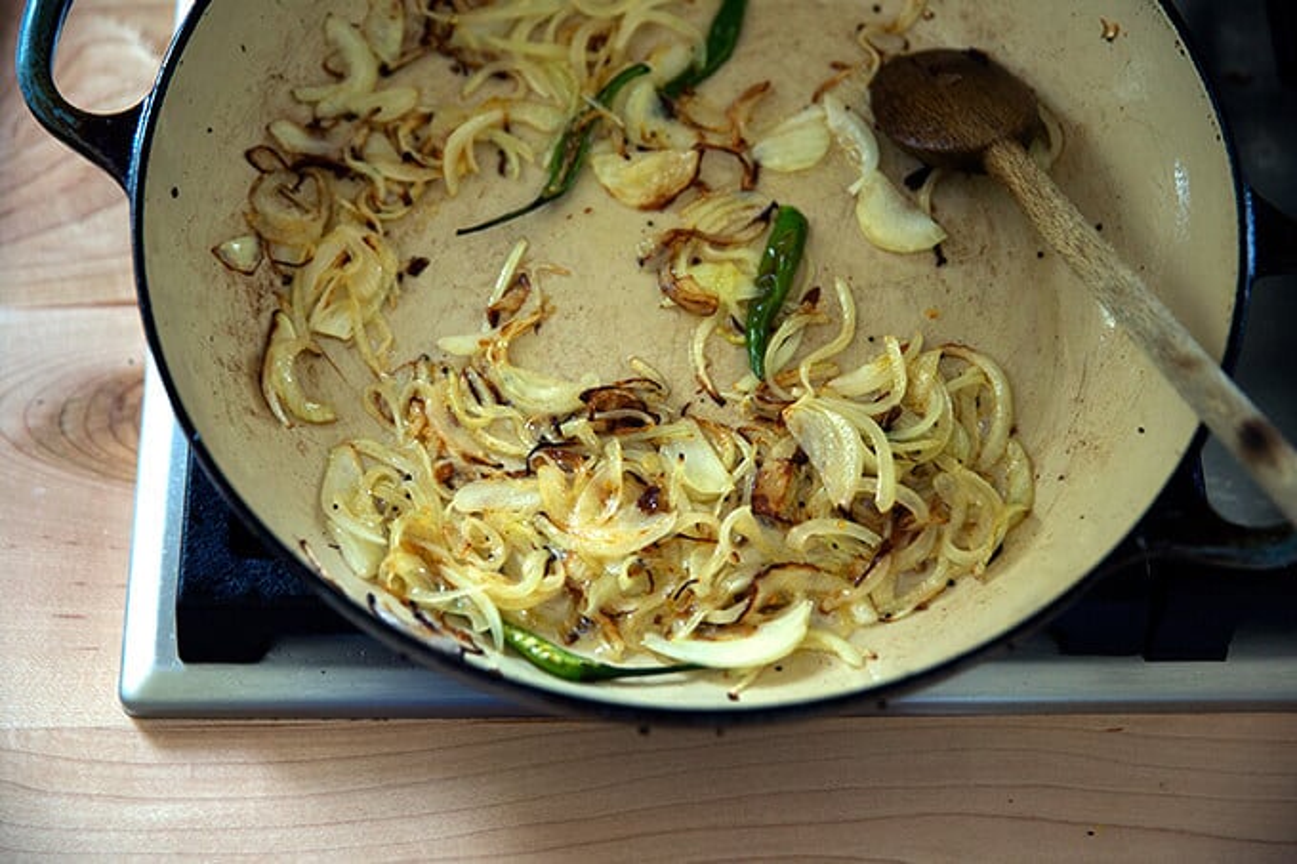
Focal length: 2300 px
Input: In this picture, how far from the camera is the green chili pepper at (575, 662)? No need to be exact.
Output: 652 millimetres
